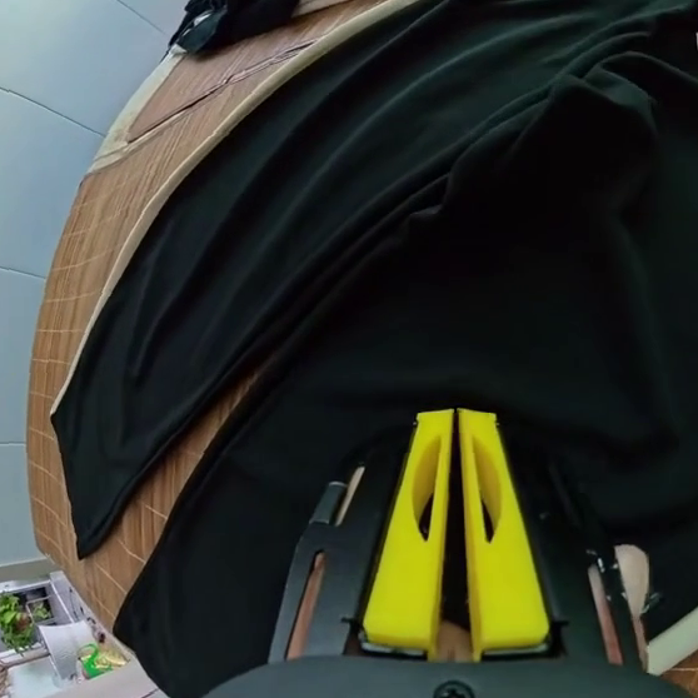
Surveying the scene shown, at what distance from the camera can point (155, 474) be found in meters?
0.338

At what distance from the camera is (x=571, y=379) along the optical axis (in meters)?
0.154

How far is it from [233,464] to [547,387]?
0.231m

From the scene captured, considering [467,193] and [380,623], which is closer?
[380,623]

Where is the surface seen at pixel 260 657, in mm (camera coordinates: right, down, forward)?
(-97, 250, 229)

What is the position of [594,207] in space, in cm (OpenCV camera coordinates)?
(12.7, -8.7, 15.8)

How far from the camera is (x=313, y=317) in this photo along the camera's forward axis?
9.46 inches

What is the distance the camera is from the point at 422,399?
193 millimetres

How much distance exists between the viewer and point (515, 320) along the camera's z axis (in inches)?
6.90

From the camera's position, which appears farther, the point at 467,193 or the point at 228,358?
the point at 228,358

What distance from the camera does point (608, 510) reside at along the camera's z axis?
0.422 ft

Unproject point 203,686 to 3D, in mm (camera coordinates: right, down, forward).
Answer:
(-199, 347, 268)

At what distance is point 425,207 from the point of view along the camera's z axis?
0.682 feet

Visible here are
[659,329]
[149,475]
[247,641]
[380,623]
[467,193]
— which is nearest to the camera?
[380,623]

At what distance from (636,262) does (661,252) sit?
0.018 metres

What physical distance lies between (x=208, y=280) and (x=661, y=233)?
34.2 centimetres

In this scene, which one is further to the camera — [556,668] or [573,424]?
[573,424]

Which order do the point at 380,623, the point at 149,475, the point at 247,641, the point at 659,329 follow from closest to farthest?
1. the point at 380,623
2. the point at 659,329
3. the point at 247,641
4. the point at 149,475

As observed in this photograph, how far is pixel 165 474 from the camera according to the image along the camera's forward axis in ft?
1.072

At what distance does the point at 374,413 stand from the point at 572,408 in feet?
0.370

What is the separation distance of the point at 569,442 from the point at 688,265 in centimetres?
12.3

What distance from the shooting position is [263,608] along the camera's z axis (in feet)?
0.765

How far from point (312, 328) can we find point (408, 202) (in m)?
0.101
